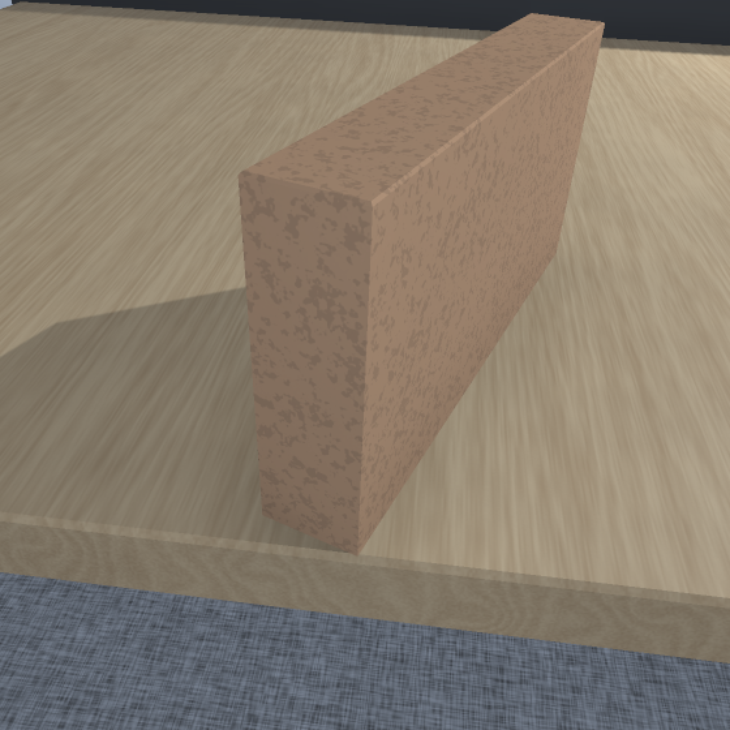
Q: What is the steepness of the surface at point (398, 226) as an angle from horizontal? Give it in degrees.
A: 90
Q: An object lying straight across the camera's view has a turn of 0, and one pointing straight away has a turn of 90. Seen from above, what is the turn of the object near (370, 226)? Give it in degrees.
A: 63
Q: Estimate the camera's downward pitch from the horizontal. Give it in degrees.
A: 36
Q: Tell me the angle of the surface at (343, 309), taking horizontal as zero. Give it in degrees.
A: 90
